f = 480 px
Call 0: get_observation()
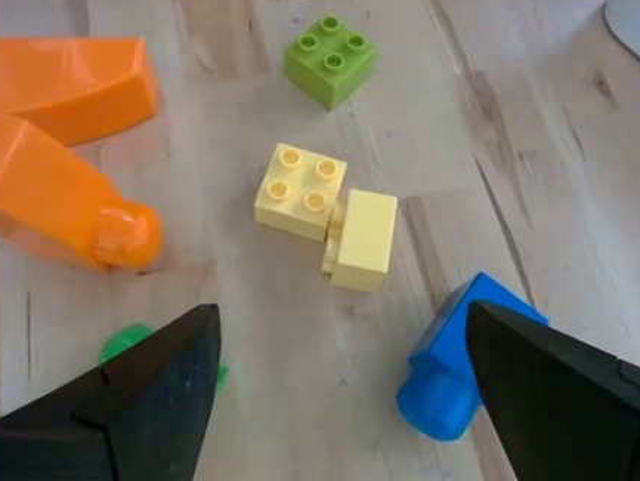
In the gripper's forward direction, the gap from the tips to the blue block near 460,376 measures 1.8 in.
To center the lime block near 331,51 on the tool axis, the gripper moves 0.0 in to the left and 2.5 in up.
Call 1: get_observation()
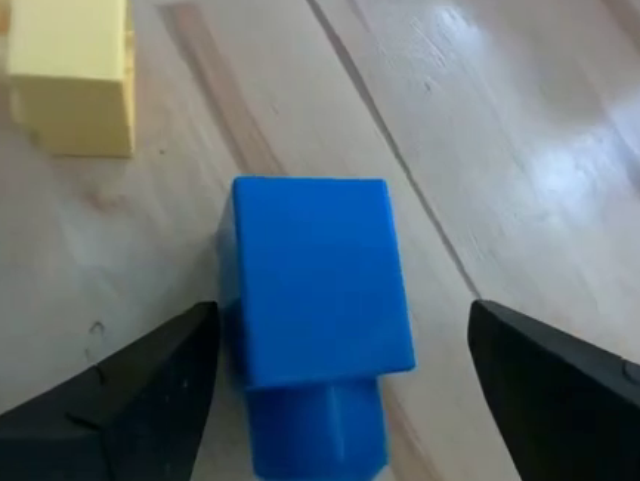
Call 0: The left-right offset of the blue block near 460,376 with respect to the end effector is 1.6 in to the right.
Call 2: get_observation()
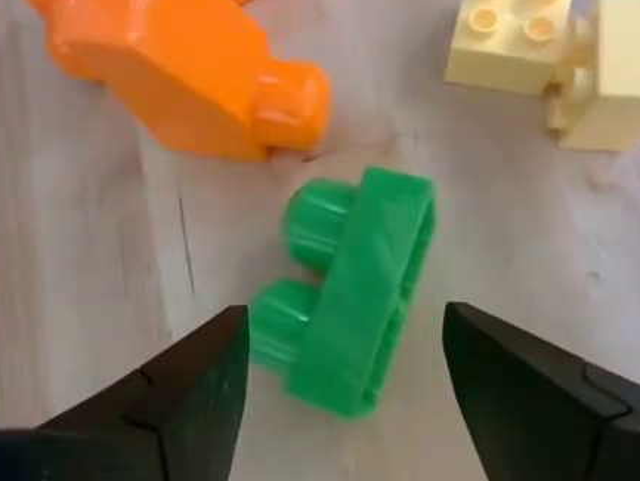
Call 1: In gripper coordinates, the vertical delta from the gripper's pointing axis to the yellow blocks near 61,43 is 2.3 in up.
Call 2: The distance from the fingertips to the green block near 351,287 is 0.6 in.
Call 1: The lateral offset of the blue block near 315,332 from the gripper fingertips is 0.4 in to the left.
